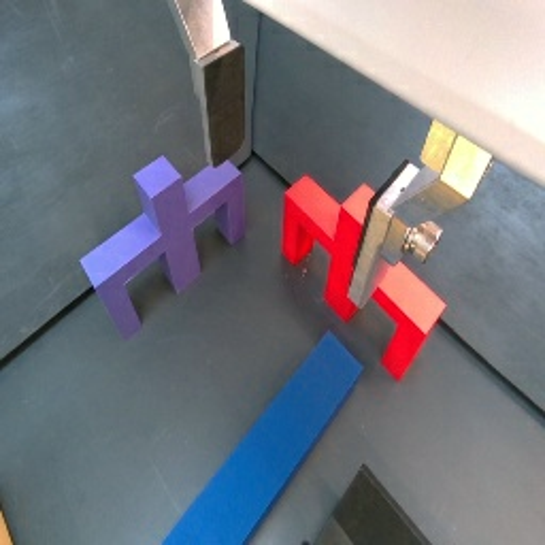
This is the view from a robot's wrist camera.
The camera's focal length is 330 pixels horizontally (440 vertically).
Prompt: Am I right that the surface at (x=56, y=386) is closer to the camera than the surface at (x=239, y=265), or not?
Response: yes

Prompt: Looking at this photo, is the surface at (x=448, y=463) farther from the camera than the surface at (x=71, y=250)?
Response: no

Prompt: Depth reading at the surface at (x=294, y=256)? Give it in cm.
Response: 36

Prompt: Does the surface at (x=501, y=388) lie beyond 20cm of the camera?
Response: yes

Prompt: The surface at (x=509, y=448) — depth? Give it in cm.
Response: 28

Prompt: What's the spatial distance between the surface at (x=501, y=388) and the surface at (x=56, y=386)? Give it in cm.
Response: 40

